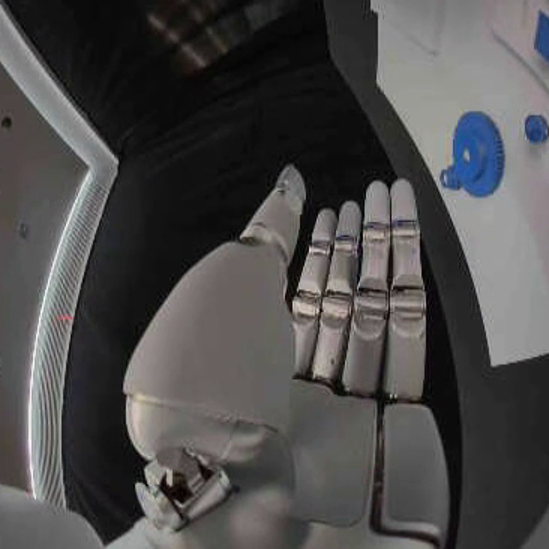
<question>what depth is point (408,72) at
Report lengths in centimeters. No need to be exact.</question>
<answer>19 cm</answer>
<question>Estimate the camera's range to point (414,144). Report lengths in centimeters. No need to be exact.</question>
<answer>24 cm</answer>
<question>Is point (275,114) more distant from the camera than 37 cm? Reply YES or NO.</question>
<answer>YES</answer>
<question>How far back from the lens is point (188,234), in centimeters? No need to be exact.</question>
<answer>89 cm</answer>
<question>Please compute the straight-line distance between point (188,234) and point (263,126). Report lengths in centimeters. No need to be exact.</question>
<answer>57 cm</answer>
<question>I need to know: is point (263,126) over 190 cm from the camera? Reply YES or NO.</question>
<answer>NO</answer>
